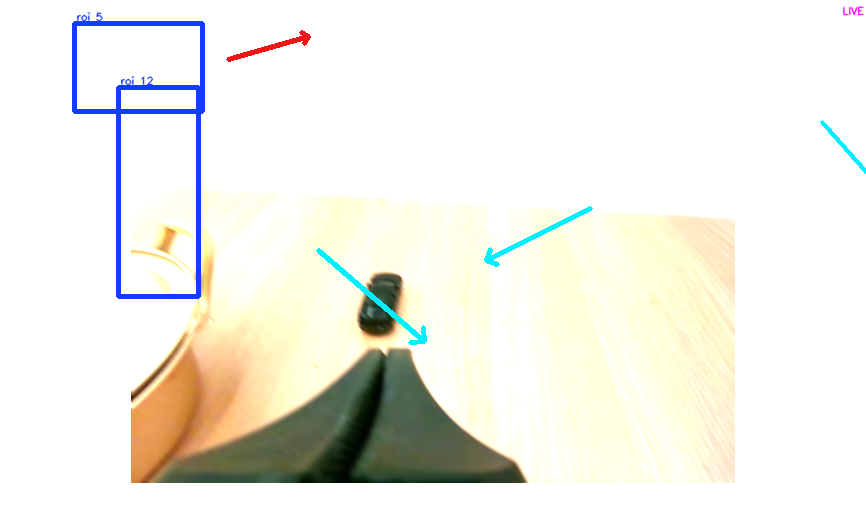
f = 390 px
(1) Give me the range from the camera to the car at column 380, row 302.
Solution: Around 29.8 cm
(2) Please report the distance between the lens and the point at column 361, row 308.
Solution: Around 29.8 cm
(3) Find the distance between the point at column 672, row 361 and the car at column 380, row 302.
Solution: Around 21.8 cm
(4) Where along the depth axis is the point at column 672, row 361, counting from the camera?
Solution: Around 28.2 cm
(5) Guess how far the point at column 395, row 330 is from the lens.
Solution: Around 30.5 cm
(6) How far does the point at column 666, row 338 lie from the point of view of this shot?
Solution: Around 30.0 cm
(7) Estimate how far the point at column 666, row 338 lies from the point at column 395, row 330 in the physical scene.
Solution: Around 21.0 cm
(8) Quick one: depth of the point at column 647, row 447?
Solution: Around 22.9 cm
